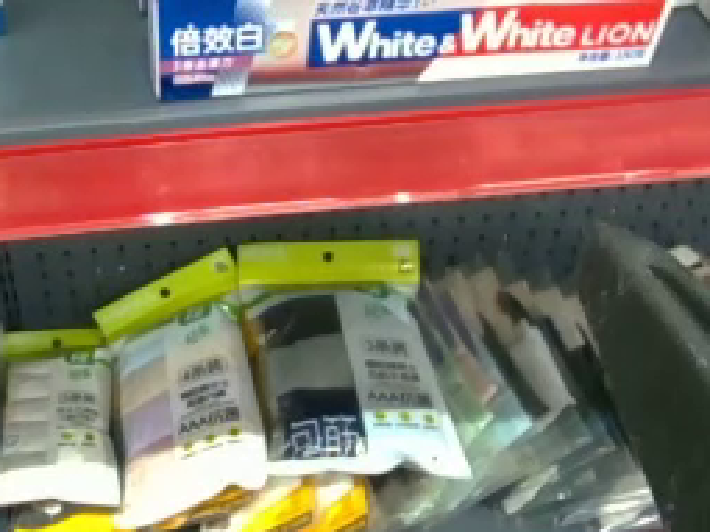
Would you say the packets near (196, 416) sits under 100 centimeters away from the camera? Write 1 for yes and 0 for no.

1

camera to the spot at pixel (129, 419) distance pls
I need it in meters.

0.741

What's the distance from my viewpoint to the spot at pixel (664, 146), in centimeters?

44.9

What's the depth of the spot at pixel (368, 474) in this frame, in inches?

27.5

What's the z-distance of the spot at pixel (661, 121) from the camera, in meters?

0.445

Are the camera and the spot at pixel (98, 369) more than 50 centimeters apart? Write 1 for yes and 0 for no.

1

